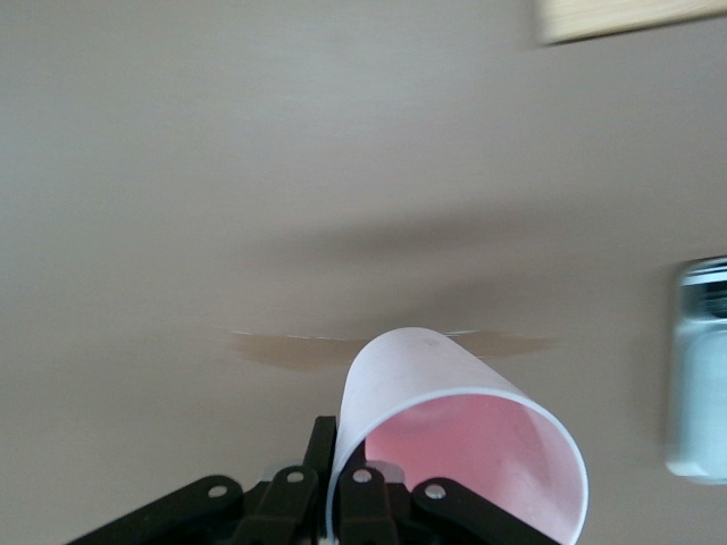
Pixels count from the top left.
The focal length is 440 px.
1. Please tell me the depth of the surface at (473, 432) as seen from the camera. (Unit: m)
around 0.195 m
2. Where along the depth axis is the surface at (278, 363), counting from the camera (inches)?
around 15.7 in
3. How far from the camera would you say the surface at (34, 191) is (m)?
around 0.360 m
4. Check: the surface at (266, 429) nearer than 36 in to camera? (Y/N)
Y
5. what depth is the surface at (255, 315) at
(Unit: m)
around 0.386 m
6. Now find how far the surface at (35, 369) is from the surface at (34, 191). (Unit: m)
around 0.167 m
